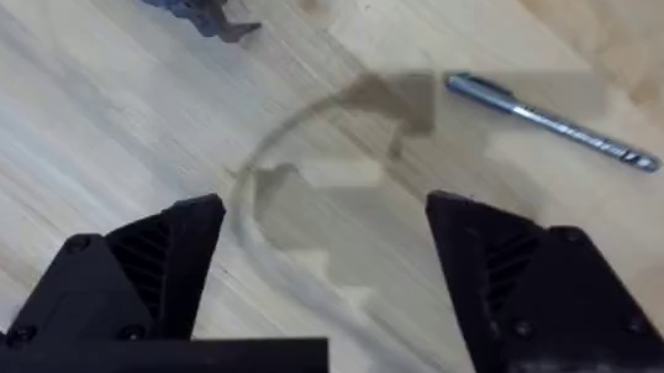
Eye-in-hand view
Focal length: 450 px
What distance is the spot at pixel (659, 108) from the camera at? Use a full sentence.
The camera depth at the spot at pixel (659, 108) is 28.8 cm.
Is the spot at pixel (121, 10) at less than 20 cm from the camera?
no
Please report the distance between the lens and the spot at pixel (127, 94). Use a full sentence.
The picture puts the spot at pixel (127, 94) at a depth of 31.9 cm.
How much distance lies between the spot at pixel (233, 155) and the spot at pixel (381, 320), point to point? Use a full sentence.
The Euclidean distance from the spot at pixel (233, 155) to the spot at pixel (381, 320) measures 16.2 cm.
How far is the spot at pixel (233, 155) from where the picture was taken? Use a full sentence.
From the viewpoint of this photo, the spot at pixel (233, 155) is 32.1 cm away.
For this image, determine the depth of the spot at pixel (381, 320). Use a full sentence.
Looking through the camera, the spot at pixel (381, 320) is about 33.7 cm away.
